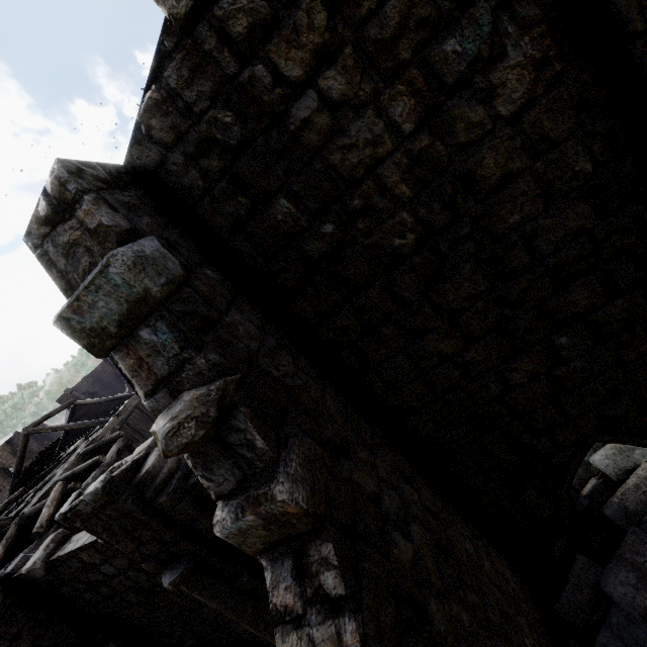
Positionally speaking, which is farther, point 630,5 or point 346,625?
point 630,5

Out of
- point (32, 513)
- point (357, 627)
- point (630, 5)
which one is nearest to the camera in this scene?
point (357, 627)

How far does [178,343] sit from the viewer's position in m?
2.51

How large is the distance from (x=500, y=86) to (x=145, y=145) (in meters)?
3.37

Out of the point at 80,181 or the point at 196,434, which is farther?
the point at 80,181

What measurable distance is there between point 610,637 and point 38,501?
20338 millimetres

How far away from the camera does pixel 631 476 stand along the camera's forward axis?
17.4ft

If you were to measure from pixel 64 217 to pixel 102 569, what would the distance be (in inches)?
308

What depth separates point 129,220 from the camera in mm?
2812

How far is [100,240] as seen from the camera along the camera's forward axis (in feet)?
8.37

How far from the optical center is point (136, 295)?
2410 millimetres

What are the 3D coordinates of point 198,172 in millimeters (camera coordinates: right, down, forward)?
(-1268, -1535, 3285)

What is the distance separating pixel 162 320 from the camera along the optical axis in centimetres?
252

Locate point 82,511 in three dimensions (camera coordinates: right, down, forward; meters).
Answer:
(-3.99, 3.10, 5.35)

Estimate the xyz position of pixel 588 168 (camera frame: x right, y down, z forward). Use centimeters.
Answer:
(256, -150, 312)

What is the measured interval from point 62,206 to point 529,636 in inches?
279

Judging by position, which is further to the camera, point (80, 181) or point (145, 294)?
point (80, 181)

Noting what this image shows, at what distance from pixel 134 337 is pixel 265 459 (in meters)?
1.42

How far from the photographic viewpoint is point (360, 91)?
2.93 m

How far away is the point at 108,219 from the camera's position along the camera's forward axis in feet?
8.52

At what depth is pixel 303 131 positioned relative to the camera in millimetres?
3090

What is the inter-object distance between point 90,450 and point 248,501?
69.4 ft

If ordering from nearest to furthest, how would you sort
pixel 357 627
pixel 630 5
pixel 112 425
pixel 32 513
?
pixel 357 627 < pixel 630 5 < pixel 32 513 < pixel 112 425
